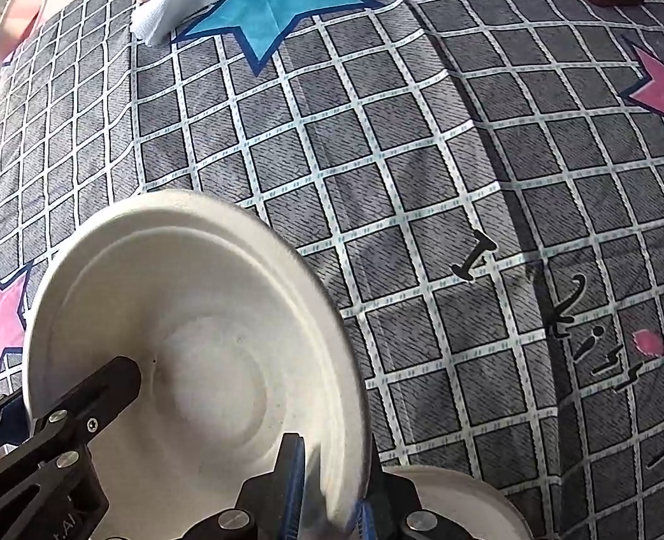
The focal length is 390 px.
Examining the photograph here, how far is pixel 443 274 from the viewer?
211 millimetres

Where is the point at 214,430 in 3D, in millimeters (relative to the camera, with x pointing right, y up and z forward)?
(-44, -59, 134)

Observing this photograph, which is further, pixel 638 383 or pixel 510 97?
pixel 510 97

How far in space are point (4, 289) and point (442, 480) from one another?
380mm

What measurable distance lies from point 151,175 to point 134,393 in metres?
0.18

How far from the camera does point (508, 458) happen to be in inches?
7.35

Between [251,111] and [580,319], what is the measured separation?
24.5cm

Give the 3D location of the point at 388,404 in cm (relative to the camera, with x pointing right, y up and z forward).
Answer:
(3.1, -7.3, 20.6)

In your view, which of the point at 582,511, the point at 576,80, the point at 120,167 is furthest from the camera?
the point at 120,167

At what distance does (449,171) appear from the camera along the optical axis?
22.1 cm

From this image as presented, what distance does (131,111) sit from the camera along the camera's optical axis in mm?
267

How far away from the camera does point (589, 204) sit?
202 millimetres

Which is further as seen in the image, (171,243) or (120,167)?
(120,167)

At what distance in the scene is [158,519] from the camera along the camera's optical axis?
11.7cm

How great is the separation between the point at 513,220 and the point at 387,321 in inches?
3.55

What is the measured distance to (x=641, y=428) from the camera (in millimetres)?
173

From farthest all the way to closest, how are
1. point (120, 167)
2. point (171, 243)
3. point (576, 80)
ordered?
point (120, 167)
point (576, 80)
point (171, 243)

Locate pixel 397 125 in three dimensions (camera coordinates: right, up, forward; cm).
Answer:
(4.0, 9.1, 23.3)

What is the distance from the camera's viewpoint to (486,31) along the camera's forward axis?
0.770ft

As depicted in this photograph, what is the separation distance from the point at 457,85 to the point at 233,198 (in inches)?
6.27

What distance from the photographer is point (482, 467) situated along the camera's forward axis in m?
0.19

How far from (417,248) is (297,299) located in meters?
0.14

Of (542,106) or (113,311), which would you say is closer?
(113,311)
